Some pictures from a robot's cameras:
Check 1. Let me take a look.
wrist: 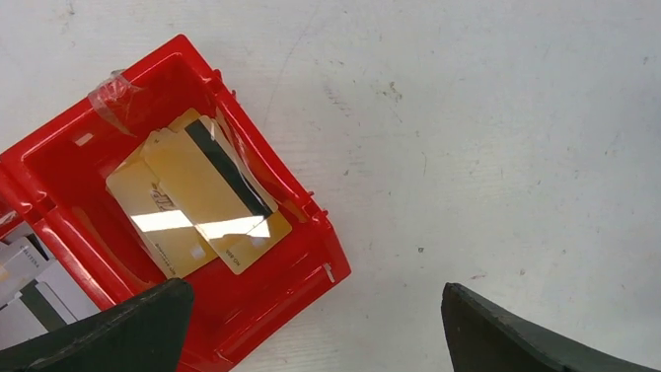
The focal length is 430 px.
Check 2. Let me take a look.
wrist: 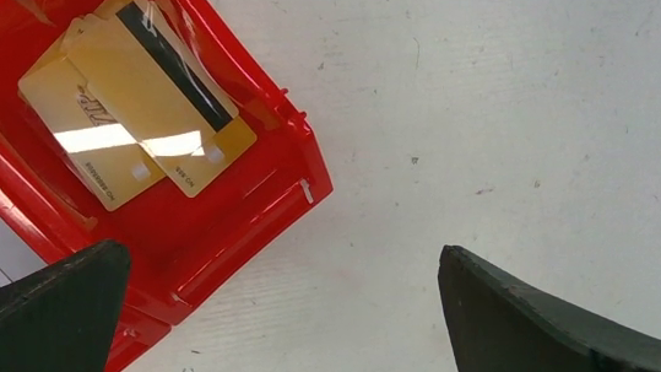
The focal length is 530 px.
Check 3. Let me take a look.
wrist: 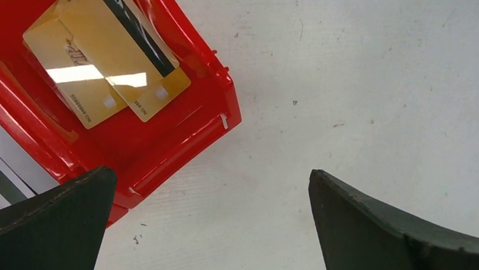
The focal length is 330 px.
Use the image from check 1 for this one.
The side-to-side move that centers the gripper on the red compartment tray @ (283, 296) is 2.6 centimeters to the left.
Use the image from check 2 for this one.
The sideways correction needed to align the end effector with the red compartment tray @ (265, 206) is 1.4 centimeters to the left.
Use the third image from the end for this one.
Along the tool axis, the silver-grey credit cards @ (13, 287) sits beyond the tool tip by 7.3 centimeters.
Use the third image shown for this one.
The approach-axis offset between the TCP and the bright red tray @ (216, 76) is 9.4 centimeters.
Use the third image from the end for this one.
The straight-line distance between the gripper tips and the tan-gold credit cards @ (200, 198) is 18.2 centimeters.
